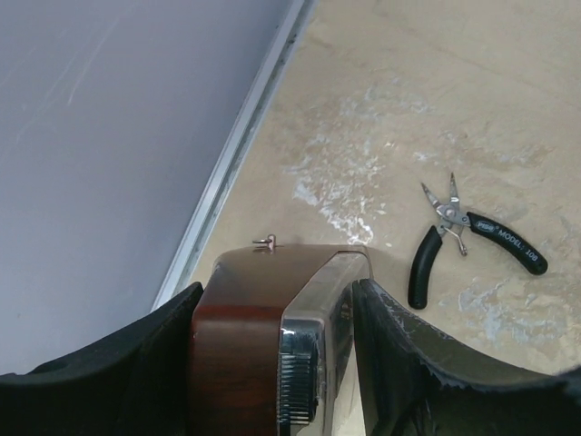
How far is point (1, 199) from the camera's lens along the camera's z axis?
0.219 m

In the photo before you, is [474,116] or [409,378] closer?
[409,378]

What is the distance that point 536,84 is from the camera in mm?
267

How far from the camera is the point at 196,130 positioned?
0.330 metres

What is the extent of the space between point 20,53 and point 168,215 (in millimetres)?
166

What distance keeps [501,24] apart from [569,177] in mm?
122

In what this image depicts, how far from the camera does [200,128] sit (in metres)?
0.333

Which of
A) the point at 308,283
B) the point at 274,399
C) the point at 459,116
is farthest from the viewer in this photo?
the point at 459,116

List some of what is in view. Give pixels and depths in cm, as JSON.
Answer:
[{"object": "pliers", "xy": [456, 218], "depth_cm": 26.8}]

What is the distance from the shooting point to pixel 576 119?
25.7cm

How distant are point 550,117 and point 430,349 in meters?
0.255

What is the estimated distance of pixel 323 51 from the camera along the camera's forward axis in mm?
317

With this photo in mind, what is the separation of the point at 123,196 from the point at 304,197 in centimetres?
13.6

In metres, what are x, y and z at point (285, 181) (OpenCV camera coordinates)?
(-0.004, -0.029, 0.316)

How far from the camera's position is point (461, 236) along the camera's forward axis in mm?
272

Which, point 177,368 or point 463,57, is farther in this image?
point 463,57

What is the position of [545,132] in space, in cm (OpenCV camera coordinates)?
(17.7, -5.9, 26.2)

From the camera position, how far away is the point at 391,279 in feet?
0.929
